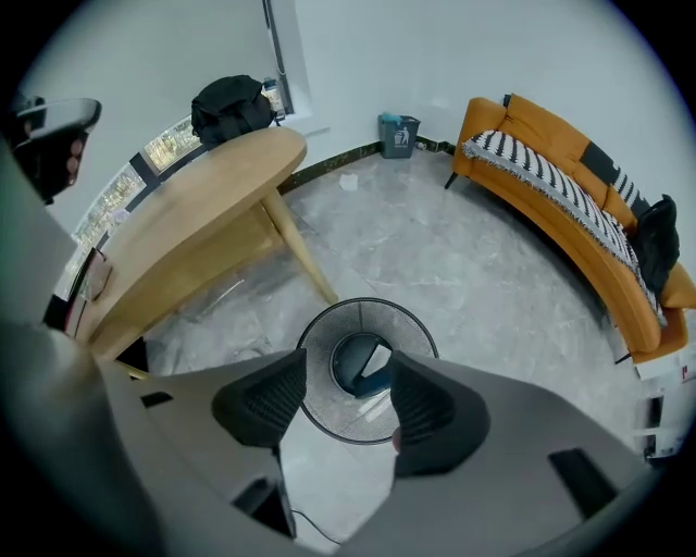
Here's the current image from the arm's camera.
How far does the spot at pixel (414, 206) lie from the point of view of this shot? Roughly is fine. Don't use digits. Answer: seven hundred seventy-five millimetres
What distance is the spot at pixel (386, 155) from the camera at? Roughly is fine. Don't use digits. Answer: one thousand twenty-three millimetres
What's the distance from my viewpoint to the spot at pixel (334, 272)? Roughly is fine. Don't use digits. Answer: six hundred eighteen millimetres
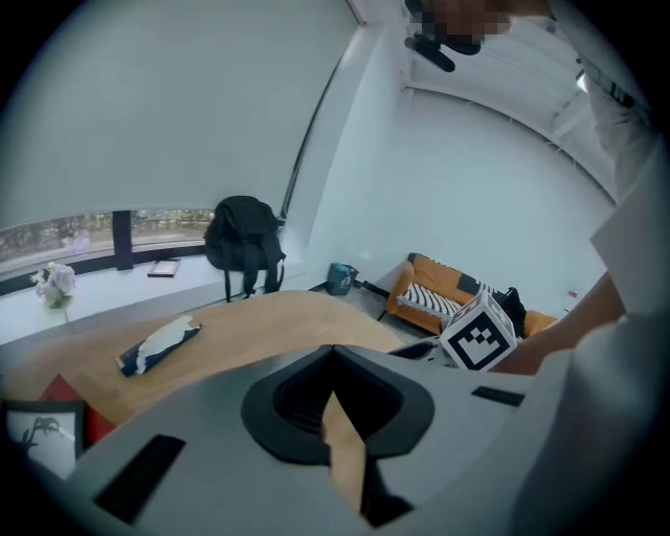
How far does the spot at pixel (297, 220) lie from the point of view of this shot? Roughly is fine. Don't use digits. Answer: one thousand nineteen millimetres
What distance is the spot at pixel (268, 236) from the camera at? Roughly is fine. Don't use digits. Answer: seven hundred fifty-four millimetres
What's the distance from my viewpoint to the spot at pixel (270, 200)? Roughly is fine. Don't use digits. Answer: eight hundred eighty-one millimetres
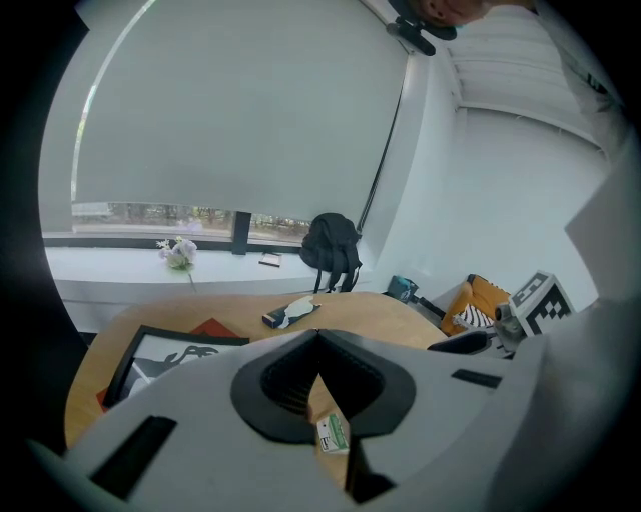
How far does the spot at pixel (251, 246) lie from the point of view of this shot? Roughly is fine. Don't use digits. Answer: eight hundred two millimetres
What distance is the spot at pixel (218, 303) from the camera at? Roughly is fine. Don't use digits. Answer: three hundred thirty-seven millimetres
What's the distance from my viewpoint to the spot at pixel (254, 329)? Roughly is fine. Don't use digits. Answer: three hundred six millimetres
